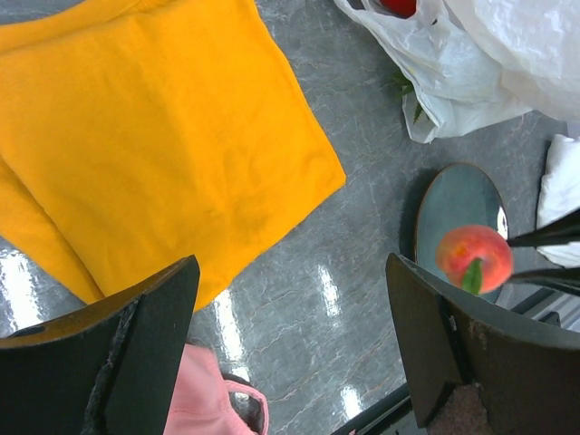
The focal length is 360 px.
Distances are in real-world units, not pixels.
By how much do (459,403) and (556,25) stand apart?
1.078 feet

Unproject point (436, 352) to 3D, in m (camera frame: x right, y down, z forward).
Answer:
(0.039, 0.037, 0.097)

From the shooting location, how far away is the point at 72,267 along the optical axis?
0.243m

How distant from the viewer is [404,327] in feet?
0.410

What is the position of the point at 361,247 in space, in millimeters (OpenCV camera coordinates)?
(73, 32, 394)

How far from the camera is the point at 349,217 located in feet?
1.267

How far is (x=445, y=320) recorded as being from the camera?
9.2 centimetres

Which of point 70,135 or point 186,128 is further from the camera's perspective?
point 186,128

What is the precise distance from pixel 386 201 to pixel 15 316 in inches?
14.02

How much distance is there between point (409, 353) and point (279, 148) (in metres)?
0.238

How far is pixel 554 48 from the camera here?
0.289 m

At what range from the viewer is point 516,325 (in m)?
0.080

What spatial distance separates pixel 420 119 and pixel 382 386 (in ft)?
1.025

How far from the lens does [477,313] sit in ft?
0.287

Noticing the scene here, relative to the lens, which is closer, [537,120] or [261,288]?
[261,288]

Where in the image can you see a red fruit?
(399, 6)

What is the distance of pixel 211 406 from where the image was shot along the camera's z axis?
0.268 metres

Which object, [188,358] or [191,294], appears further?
[188,358]
